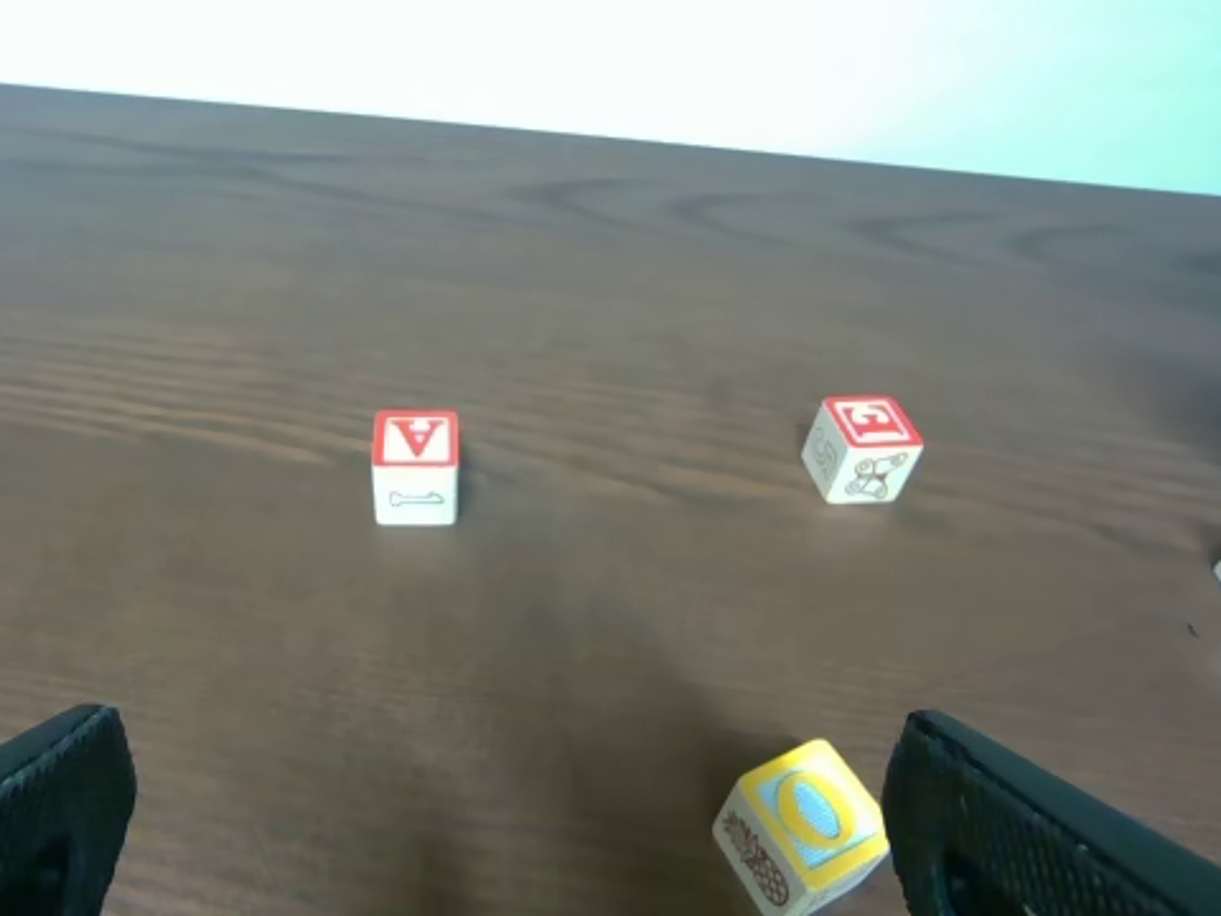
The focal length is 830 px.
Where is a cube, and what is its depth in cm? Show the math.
Position in the image: (413, 436)
Edges: (415, 410), (415, 525)
Size in the image = 525 - 410 = 115 px
Real size ≈ 4.2 cm
Depth = focal length * real size / size in the image = 830 * 4.2 / 115 = 30.3 cm
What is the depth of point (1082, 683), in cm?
27.2
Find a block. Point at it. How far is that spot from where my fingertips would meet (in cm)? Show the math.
Where the fingertips would meet: pixel (494, 752), depth ≈ 9.5 cm
Block: pixel (797, 828), depth ≈ 20.2 cm
Forward = object depth - fingertip depth = 20.2 - 9.5 = 10.7 cm
Right of the fingertips ≈ 7.3 cm
Down from the fingertips ≈ 5.7 cm
Distance = sqrt(forward^2 + right^2 + down^2) = sqrt(10.7^2 + 7.3^2 + 5.7^2) = 14.2 cm
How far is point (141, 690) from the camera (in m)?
0.252
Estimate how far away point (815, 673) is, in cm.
27.0
